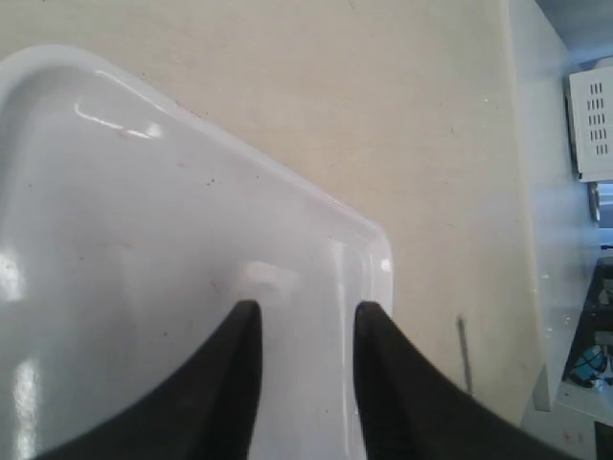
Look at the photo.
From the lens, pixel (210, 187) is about 204 mm away.
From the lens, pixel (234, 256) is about 211 mm away.
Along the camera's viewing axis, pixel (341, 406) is 270 mm out.
